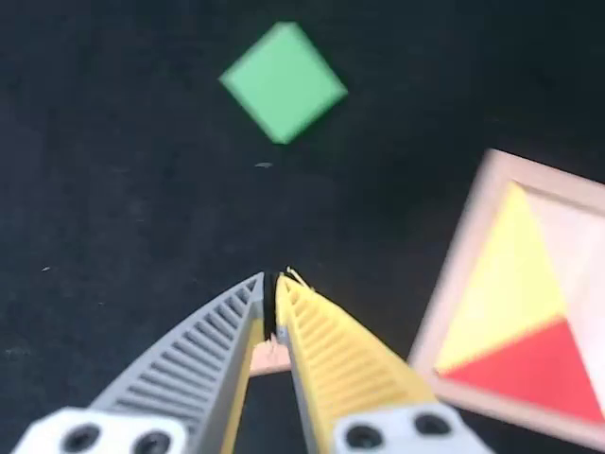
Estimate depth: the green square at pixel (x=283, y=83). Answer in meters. 0.174 meters
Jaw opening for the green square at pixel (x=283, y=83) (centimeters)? 3.8 centimeters
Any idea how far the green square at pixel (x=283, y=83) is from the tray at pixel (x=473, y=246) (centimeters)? 11.1 centimeters
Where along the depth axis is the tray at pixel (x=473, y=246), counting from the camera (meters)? 0.195 meters
